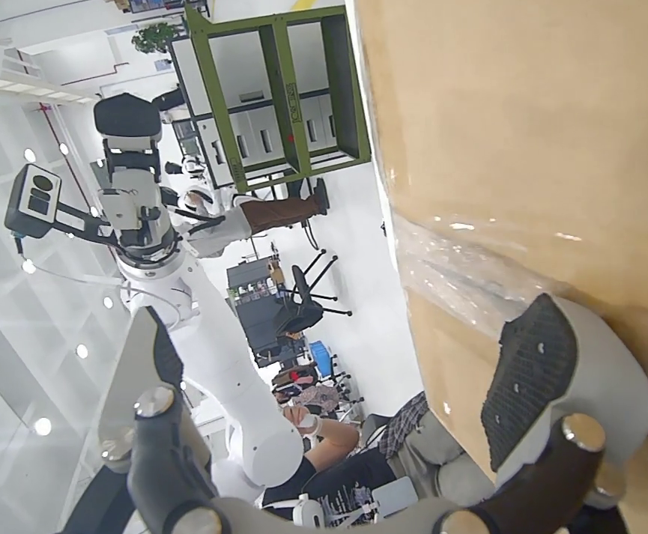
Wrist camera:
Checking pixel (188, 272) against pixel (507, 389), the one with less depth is pixel (507, 389).
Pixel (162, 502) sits 6.1 cm from the camera.
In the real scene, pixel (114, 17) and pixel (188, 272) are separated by 571.4 cm, point to point.
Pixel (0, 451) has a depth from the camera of 361.5 cm.
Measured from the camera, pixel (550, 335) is 8.0 cm away.
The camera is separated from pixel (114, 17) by 458.4 cm.
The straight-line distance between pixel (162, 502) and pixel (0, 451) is 526.5 cm.
